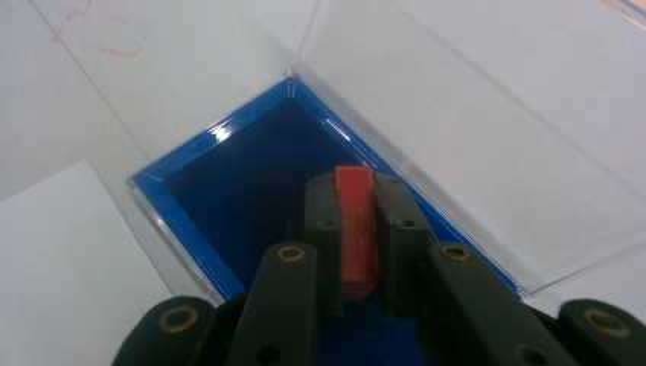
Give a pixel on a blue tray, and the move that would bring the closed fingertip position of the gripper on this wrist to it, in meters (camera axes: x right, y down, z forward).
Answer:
(189,221), offset (-0.058, 0.008, 0.010)

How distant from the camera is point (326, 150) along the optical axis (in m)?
0.141

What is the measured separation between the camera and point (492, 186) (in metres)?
0.160

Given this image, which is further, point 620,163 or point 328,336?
point 620,163

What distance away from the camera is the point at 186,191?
12.7 cm

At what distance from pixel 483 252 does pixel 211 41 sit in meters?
0.168

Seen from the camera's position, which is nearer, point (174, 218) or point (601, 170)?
point (174, 218)

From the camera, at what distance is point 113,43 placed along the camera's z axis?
0.172 m

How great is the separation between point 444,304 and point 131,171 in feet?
0.454

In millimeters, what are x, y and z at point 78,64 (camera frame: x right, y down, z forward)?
(-122, -59, 165)

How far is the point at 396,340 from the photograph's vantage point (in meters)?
0.113

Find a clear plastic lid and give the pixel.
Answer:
[488,138]

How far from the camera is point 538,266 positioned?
146 mm

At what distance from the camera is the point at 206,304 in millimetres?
61

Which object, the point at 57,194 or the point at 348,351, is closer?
the point at 348,351

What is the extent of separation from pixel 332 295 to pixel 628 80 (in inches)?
9.34

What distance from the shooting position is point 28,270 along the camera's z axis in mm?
125

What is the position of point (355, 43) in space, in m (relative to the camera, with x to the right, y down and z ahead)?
(0.019, -0.080, 0.189)

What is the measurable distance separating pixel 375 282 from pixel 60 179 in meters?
0.140
